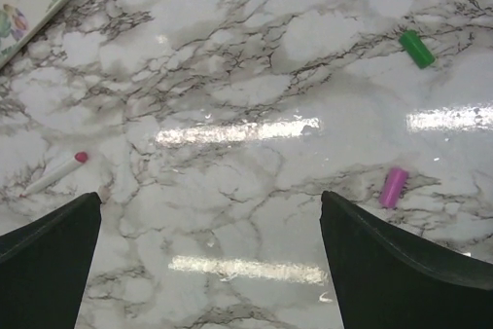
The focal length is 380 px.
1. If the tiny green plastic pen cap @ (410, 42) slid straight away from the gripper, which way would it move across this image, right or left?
right
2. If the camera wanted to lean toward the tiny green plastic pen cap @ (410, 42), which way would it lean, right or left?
right
